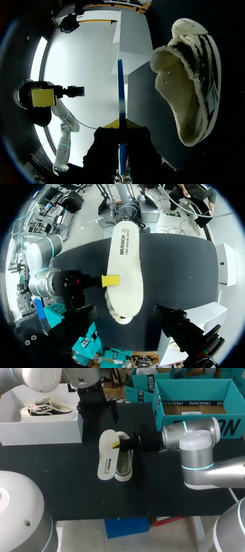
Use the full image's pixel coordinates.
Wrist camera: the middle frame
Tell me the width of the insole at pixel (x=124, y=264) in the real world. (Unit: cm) 7.5 centimetres
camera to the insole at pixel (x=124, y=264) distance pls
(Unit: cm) 17.9 centimetres
